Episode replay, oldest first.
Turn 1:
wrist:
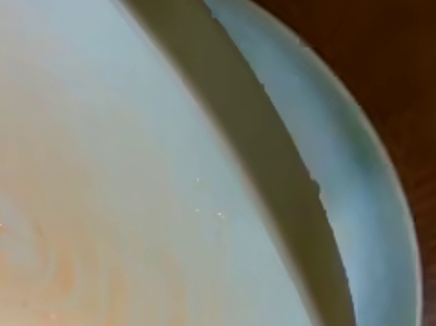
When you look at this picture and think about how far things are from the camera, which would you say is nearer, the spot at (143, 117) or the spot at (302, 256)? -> The spot at (302, 256).
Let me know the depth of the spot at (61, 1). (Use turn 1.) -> Approximately 9.4 cm.
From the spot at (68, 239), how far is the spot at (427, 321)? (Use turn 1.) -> Approximately 10.8 cm.
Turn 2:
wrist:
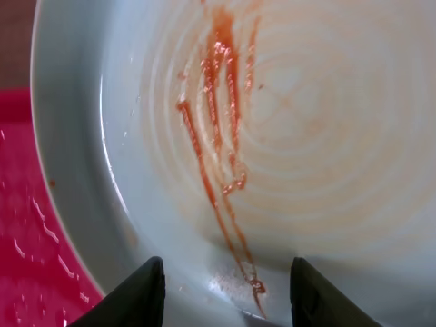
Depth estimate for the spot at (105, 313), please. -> Approximately 6.0 cm.
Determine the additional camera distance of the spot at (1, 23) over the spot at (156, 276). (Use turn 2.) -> Approximately 9.3 cm.
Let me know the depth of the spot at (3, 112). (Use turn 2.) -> Approximately 17.3 cm.
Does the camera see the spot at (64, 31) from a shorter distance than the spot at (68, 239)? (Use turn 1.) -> Yes.
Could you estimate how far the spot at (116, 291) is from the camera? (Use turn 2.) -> Approximately 7.0 cm.
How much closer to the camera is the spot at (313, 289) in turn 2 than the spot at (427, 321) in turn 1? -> 10.3 cm.
